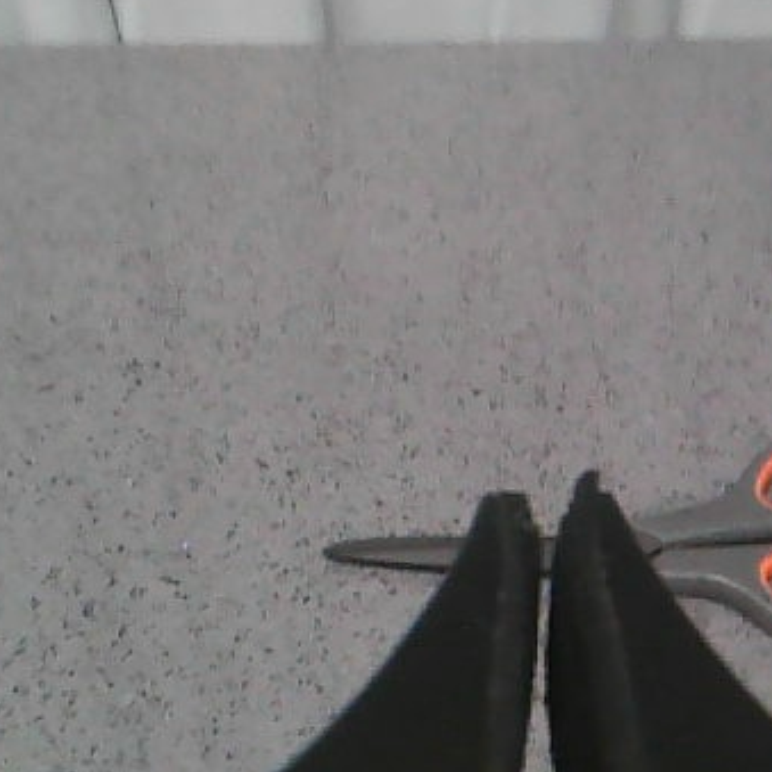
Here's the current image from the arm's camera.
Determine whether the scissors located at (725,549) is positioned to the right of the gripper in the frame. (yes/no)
Yes.
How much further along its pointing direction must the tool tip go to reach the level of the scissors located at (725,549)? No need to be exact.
21 centimetres.
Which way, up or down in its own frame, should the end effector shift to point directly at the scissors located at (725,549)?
Down.
